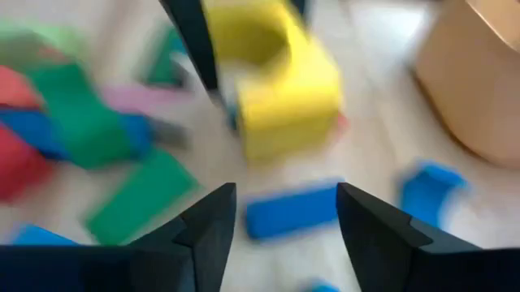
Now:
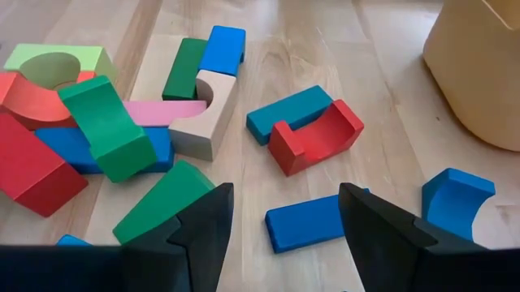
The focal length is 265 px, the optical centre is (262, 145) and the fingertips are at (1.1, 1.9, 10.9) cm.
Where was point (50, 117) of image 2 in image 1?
[12, 99]
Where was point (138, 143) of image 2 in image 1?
[113, 132]
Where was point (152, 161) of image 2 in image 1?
[126, 149]
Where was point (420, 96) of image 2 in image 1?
[403, 97]
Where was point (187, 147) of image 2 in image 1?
[163, 136]
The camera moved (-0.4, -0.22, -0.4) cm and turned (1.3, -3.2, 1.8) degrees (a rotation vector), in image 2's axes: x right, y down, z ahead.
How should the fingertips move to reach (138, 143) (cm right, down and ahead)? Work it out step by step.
Same point in image 1: (113, 132)
Lens distortion: small
Corrected for the turn = (113, 132) rotated by (-1.3, 3.2, -1.8) degrees = (132, 143)
Disparity in x = 132 − 138 = -6 px, too small to triangulate
Depth by eye ≈ 15.0 cm
Right of the camera = (x − centre x) × depth / focal length = (138 − 262) × 15.0 / 265 = -7.0 cm
Down from the camera = (y − centre y) × depth / focal length = (143 − 145) × 15.0 / 265 = -0.1 cm
From the fingertips = (right, down, depth) − fingertips = (-7.0, -0.1, 15.0) − (1.1, 1.9, 10.9) = (-8.1, -2.0, 4.1) cm
If I closed now, would that point be between the fingertips? no
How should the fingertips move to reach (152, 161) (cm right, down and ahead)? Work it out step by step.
Same point in image 1: (126, 149)
Lens distortion: small
Corrected for the turn = (126, 149) rotated by (-1.3, 3.2, -1.8) degrees = (144, 159)
Disparity in x = 144 − 152 = -8 px, too small to triangulate
Depth by eye ≈ 16.4 cm
Right of the camera = (x − centre x) × depth / focal length = (152 − 262) × 16.4 / 265 = -6.8 cm
Down from the camera = (y − centre y) × depth / focal length = (161 − 145) × 16.4 / 265 = 1.0 cm
From the fingertips = (right, down, depth) − fingertips = (-6.8, 1.0, 16.4) − (1.1, 1.9, 10.9) = (-7.9, -0.9, 5.5) cm
If I closed now, would that point be between the fingertips? no
